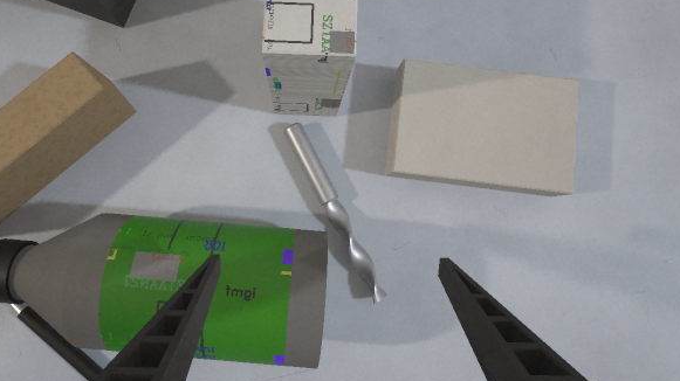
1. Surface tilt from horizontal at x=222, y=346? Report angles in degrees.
40 deg.
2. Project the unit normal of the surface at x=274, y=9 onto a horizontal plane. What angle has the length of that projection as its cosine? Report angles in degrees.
90 deg.
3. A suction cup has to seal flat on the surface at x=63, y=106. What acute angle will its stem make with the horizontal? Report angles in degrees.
90 deg.
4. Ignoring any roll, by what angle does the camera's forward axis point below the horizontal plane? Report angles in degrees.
83 deg.
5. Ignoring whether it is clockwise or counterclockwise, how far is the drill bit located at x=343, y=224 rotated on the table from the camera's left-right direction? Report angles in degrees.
63 deg.
